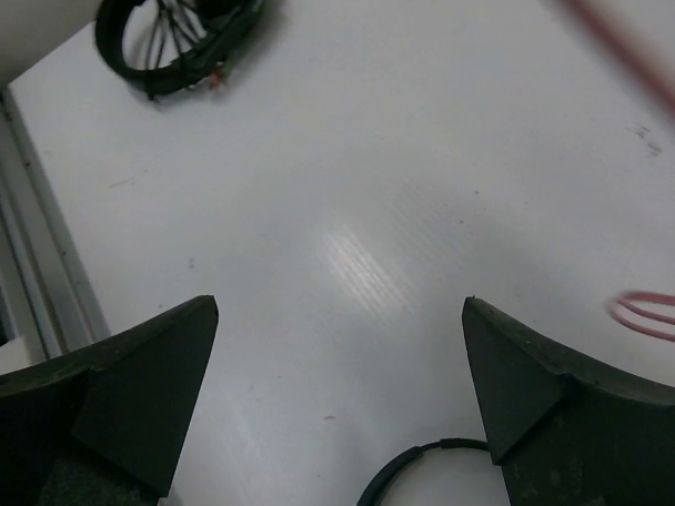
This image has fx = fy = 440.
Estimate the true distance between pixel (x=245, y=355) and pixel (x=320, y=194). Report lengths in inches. It comes to 5.2 inches.
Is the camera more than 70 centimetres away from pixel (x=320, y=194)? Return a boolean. False
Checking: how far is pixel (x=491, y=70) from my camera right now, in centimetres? About 33.6 centimetres from the camera.
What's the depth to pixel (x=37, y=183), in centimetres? The depth is 47.0 centimetres.
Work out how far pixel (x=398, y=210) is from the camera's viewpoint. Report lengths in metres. 0.312 metres from the camera.
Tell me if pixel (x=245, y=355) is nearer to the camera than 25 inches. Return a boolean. True
